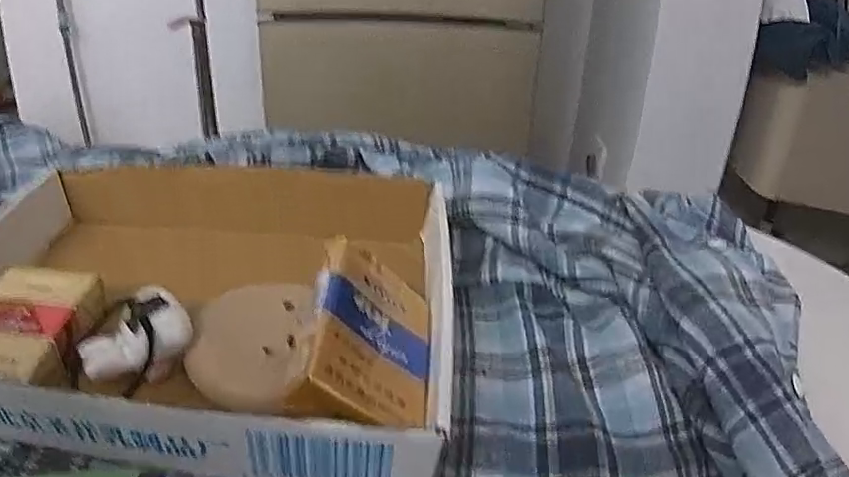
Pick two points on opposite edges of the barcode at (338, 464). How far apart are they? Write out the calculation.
True span ≈ 4.9 cm
Opposite edges: (249, 456), (390, 469)
Apparent span = √((390 − 249)² + (469 − 456)²) = 142 px
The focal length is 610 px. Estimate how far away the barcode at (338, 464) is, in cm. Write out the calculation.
Distance = focal length × true span ÷ apparent span = 610 × 4.9 ÷ 142 = 21.0 cm
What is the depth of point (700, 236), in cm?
31.7
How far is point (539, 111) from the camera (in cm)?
157.2
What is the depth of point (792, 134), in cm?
105.2
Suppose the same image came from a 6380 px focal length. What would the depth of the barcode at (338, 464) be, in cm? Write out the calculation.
Distance = focal length × true span ÷ apparent span = 6380 × 4.9 ÷ 142 = 220.2 cm
